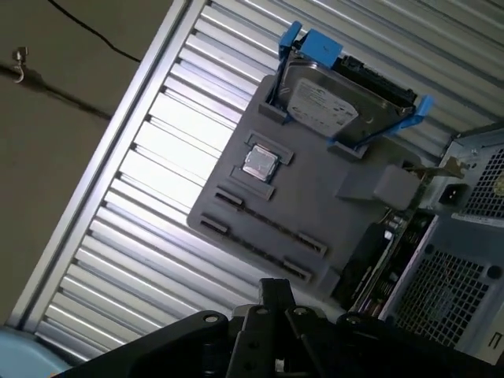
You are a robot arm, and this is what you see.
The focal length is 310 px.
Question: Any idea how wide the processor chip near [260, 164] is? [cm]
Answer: 3.3

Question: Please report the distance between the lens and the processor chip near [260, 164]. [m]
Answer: 0.358

